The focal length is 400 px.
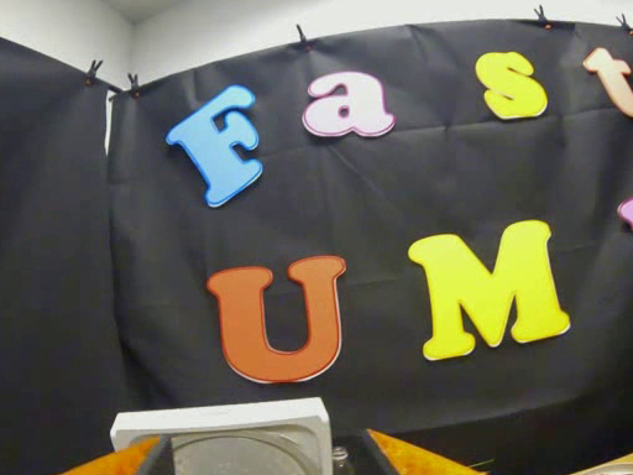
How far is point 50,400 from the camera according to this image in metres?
0.608

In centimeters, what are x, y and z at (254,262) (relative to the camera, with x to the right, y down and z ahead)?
(-13.8, 6.4, 86.6)

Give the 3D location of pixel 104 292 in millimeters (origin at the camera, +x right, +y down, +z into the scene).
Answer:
(-493, 142, 818)

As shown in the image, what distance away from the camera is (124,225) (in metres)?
0.915

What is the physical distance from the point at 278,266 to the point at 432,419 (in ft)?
1.626

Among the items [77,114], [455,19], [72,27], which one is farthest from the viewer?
[72,27]

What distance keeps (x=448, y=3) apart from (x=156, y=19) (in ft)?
4.465

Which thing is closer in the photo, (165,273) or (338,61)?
(165,273)

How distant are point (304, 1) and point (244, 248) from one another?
1.328 meters

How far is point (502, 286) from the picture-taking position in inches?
29.73

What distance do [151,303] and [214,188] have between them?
0.350 metres

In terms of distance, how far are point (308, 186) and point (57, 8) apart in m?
1.704

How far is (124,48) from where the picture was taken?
165.8 cm

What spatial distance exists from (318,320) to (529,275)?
46.8 cm

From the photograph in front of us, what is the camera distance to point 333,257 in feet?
2.762

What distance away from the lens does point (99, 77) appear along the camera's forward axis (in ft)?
3.258

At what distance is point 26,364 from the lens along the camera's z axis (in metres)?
0.597

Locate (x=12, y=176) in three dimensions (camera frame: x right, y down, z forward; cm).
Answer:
(-66.3, -17.0, 67.6)

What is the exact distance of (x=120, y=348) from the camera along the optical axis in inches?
31.95

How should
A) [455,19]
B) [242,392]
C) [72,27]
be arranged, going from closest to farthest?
[242,392] → [455,19] → [72,27]

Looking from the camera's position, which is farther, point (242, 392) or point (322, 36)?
point (322, 36)

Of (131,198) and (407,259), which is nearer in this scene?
(407,259)

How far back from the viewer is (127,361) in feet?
2.684
